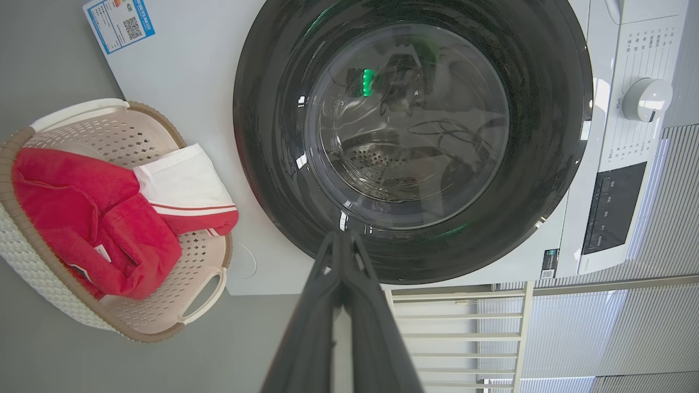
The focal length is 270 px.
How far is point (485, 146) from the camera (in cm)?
36.7
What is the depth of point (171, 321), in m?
0.35
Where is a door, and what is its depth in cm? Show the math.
Pixel: (261, 136)
Edges: (236, 142), (586, 142)
Apparent size = 586 - 236 = 350 px
Real size: about 44.0 cm
Depth = focal length * real size / apparent size = 270 * 44.0 / 350 = 33.9 cm
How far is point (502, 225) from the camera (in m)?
0.38
